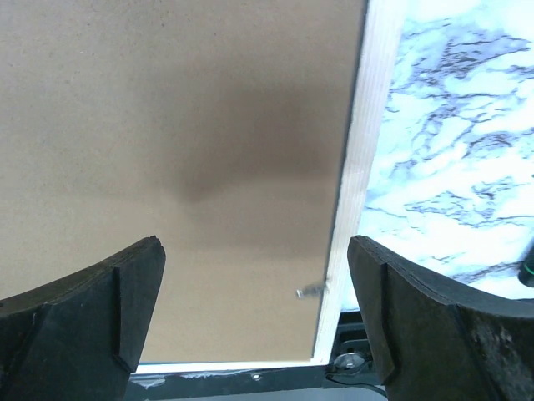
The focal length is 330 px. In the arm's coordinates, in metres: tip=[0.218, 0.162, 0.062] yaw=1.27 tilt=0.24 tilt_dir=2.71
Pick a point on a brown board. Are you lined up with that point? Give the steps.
Brown board: pixel (184, 121)
Where the gripper would land: (255, 188)
Error right in the image ~ -0.034 m
Error up in the image ~ 0.041 m
Image right, in the arm's axes = (cos(yaw), sin(yaw)) = (cos(1.27), sin(1.27)) = (0.296, 0.955)
Image up, in the arm's axes = (-sin(yaw), cos(yaw)) = (-0.955, 0.296)
Move = error right * image right + error up * image up = -0.034 * (0.296, 0.955) + 0.041 * (-0.955, 0.296) = (-0.049, -0.020) m
Target = tip + move = (0.218, 0.162) + (-0.049, -0.020) = (0.169, 0.142) m
Distance to move = sqrt((-0.049)**2 + (-0.020)**2) = 0.053 m
Lined up (within 0.02 m)? 0.053 >= 0.02, so no
